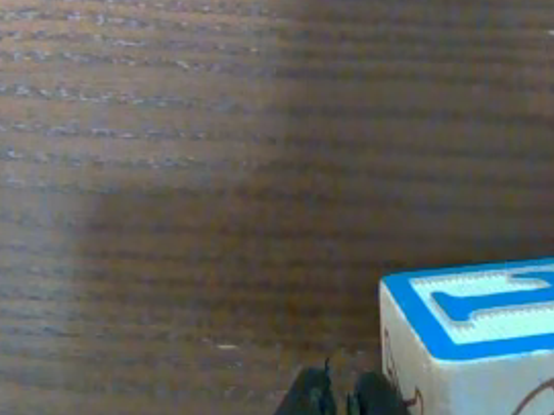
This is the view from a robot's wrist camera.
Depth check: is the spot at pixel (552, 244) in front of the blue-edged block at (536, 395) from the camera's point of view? Nope.
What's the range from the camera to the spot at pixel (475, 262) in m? 0.107
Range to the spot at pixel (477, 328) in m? 0.079
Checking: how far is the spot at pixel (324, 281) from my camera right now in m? 0.107
